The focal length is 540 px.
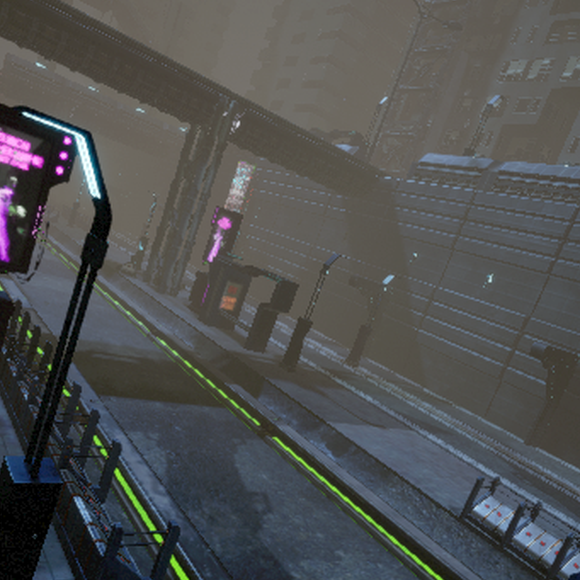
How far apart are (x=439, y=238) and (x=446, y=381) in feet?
29.0

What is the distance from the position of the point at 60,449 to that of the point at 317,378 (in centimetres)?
1723

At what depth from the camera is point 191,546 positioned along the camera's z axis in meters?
9.44

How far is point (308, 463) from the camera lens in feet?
55.0

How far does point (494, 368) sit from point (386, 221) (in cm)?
1274

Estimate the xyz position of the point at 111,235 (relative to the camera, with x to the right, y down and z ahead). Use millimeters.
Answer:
(-19661, -5833, 58249)

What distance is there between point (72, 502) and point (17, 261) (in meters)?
5.86

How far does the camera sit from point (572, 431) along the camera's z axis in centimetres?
2740

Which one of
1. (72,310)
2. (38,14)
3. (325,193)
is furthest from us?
(325,193)

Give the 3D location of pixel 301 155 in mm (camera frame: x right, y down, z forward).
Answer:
(556, -8415, 35800)

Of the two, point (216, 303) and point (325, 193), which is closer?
point (216, 303)

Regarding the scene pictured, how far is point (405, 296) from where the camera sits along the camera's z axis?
36.1m

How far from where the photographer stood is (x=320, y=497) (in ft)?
50.4

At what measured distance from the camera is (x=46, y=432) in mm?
4735

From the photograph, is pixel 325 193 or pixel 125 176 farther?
pixel 125 176

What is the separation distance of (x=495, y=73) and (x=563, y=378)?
34.6 m

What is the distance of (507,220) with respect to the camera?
32.3 meters

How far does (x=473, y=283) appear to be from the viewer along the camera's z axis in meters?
33.1

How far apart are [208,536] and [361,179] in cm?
3204

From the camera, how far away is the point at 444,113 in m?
55.0

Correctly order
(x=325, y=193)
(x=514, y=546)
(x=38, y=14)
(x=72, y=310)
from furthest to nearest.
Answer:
1. (x=325, y=193)
2. (x=38, y=14)
3. (x=514, y=546)
4. (x=72, y=310)

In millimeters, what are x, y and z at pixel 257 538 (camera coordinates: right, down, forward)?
(-760, 5674, 11959)

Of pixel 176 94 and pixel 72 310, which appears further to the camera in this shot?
pixel 176 94
